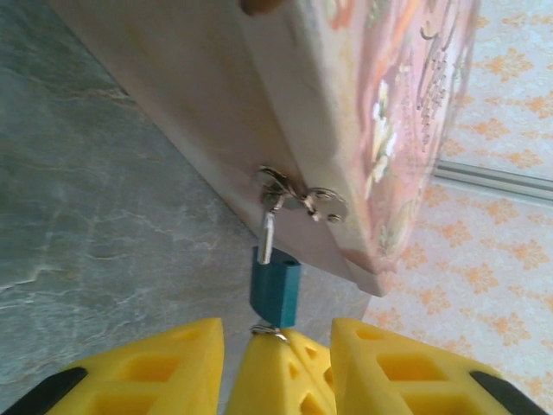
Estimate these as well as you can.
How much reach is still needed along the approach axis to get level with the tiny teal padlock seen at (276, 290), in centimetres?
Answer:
About 3.0 centimetres.
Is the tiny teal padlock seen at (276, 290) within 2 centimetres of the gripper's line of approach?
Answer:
Yes.
